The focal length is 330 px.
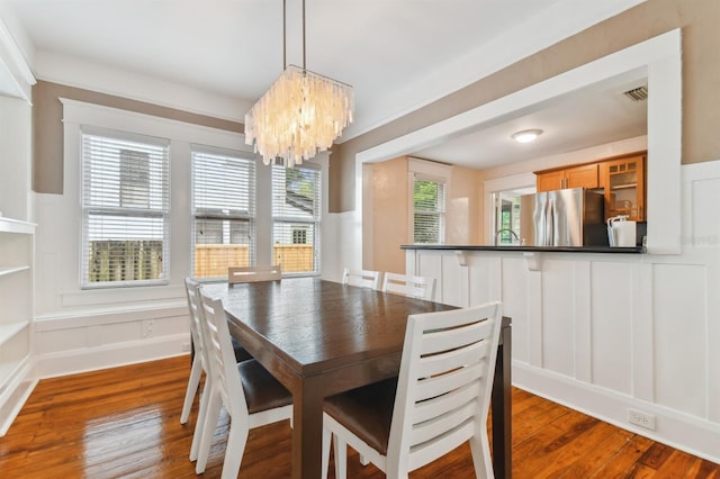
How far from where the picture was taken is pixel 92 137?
10.1 feet

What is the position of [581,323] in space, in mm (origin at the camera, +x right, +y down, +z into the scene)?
(1480, 561, 2229)

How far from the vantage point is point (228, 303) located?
1872 mm

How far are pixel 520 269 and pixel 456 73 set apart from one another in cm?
173

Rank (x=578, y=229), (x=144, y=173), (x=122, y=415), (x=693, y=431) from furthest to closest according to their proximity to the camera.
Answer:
(x=578, y=229) > (x=144, y=173) > (x=122, y=415) > (x=693, y=431)

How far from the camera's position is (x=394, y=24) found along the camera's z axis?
243cm

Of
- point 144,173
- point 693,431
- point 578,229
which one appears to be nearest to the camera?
point 693,431

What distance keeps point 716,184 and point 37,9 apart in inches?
168

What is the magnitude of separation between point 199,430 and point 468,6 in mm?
3022

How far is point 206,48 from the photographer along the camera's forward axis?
277 centimetres

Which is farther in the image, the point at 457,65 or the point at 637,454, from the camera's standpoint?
the point at 457,65

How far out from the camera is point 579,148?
4719mm

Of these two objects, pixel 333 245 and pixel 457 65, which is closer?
pixel 457 65

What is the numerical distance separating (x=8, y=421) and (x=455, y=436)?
104 inches

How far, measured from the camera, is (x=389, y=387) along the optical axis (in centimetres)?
141

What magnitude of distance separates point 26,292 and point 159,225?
44.6 inches

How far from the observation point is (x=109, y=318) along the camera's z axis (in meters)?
2.96

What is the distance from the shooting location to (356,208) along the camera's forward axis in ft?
13.7

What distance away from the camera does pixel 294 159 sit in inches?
89.5

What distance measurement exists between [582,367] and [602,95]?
99.6 inches

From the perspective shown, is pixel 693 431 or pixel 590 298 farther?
pixel 590 298

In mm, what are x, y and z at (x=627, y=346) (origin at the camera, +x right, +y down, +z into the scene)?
(1611, 648, 2008)

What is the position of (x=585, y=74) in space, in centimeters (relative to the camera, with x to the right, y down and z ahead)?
(139, -102, 206)
